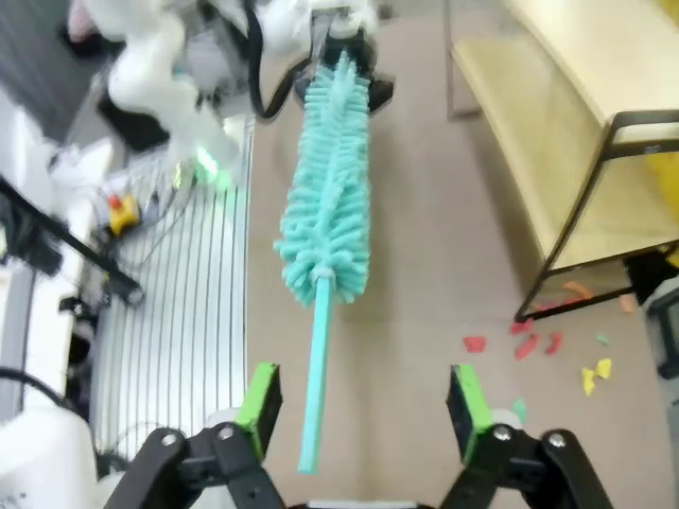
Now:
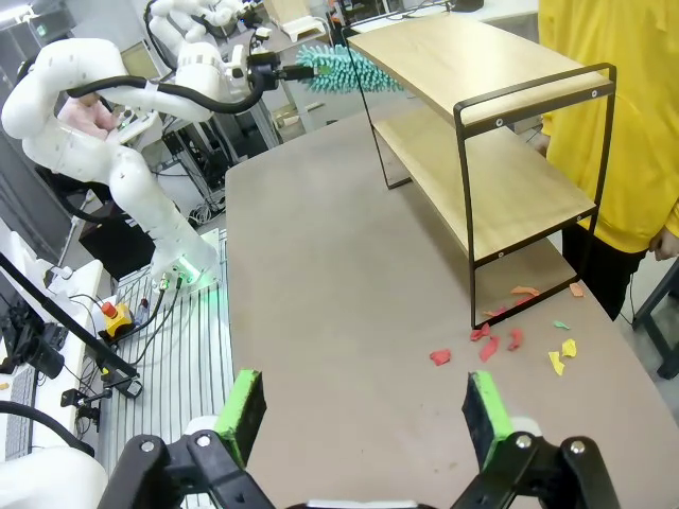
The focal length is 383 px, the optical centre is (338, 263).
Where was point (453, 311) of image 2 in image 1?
[498, 292]
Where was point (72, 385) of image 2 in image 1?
[70, 292]
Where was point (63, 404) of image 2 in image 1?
[60, 309]
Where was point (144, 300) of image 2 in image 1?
[155, 196]
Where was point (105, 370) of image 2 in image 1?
[106, 275]
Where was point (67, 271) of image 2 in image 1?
[74, 156]
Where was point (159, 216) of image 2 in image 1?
[178, 106]
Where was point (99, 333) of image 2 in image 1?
[103, 229]
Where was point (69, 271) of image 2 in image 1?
[76, 156]
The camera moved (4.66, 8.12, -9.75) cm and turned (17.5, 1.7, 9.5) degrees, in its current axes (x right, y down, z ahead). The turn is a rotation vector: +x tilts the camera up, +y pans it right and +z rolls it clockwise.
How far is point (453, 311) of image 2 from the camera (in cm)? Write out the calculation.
Same point in image 1: (498, 292)
Lens distortion: too large to triangulate
Depth ≈ 58.4 cm
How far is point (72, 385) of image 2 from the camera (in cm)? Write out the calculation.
Same point in image 1: (70, 292)
Lens distortion: too large to triangulate
Depth ≈ 77.6 cm
